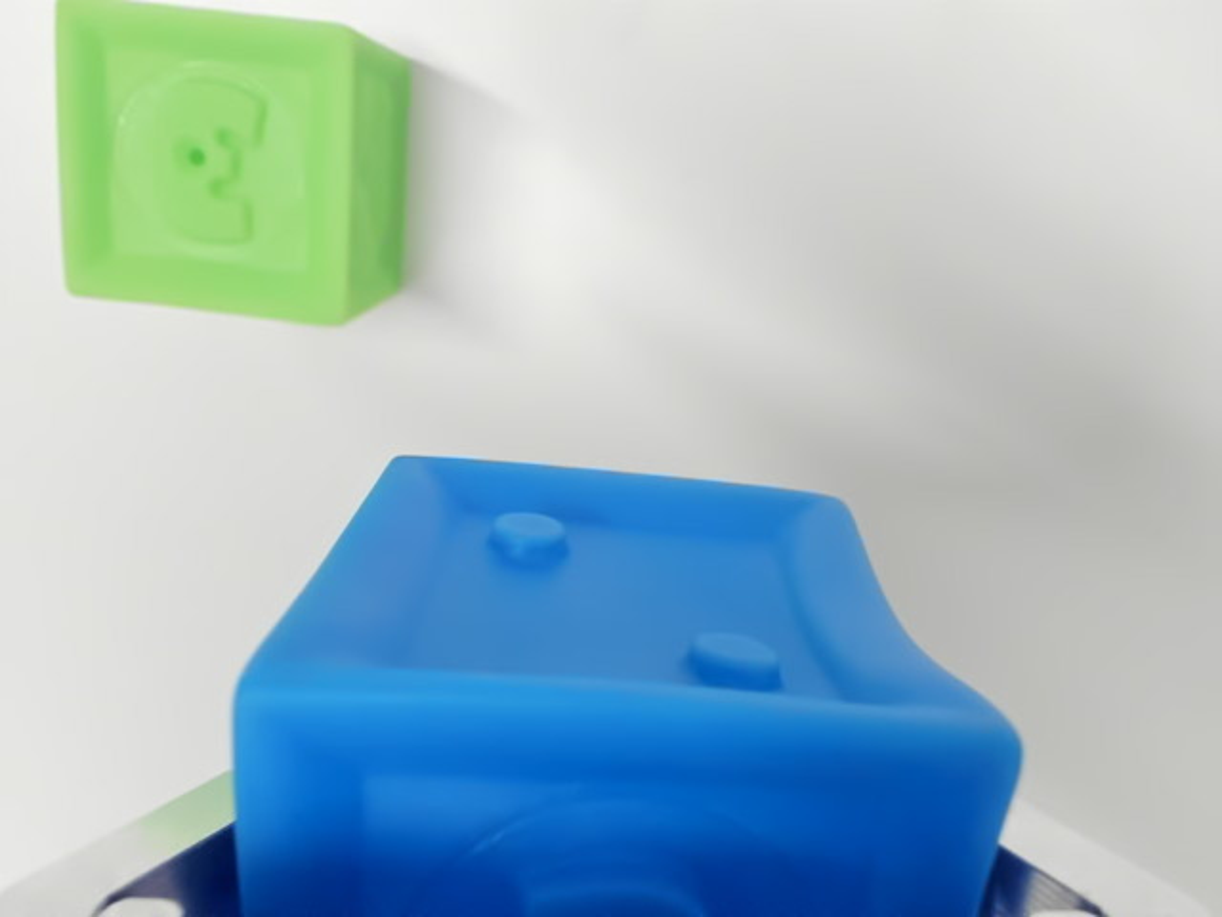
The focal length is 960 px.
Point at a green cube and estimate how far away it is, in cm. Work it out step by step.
Pixel: (235, 144)
Edges: (62, 144), (403, 182)
Apparent size = sqrt((403 - 62)^2 + (182 - 144)^2) = 343 px
Actual size: about 6.8 cm
Distance = focal length * actual size / apparent size = 960 * 6.8 / 343 = 19.0 cm
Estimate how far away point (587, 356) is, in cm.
24.5
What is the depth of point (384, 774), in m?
0.071
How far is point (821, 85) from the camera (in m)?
0.228
